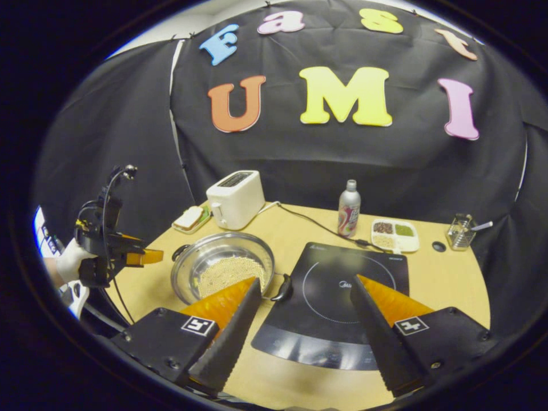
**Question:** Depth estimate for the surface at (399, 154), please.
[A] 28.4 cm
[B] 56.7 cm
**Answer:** B

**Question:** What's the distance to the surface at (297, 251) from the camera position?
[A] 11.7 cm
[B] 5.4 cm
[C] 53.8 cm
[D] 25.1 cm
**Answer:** C

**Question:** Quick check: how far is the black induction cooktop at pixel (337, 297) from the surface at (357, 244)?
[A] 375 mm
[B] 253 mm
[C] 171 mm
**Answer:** B

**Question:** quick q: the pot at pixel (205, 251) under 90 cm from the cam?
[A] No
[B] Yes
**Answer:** B

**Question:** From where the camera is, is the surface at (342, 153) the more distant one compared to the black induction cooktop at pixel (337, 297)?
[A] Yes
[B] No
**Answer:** A

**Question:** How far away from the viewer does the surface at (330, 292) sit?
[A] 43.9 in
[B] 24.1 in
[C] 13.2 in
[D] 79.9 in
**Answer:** C

